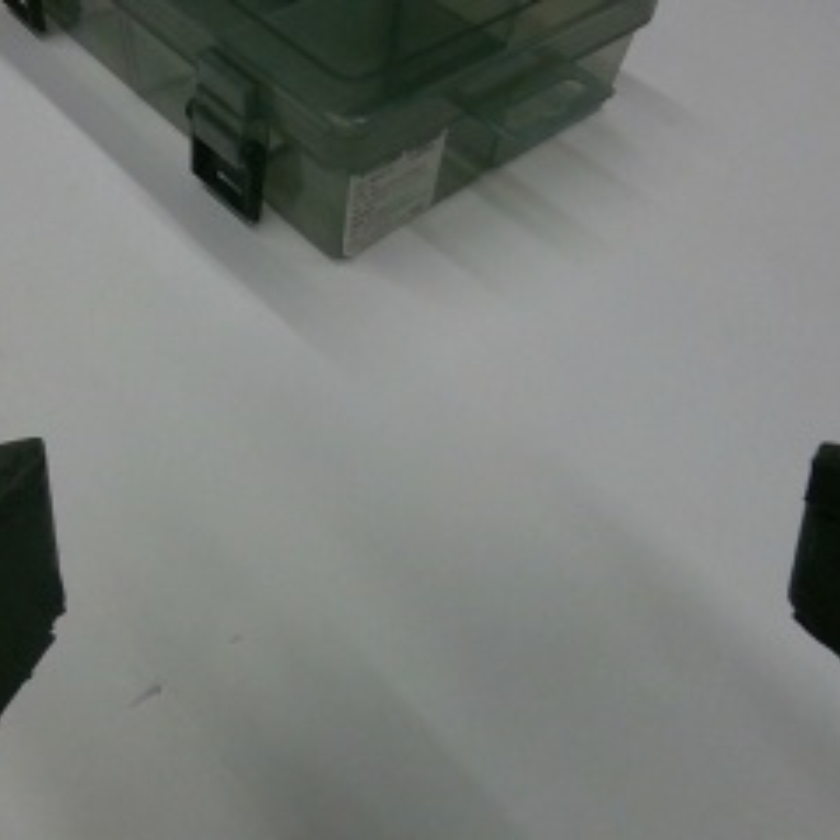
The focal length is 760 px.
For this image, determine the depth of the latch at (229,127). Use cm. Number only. 19.3
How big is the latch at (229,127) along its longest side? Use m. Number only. 0.041
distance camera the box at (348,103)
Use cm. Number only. 17.5
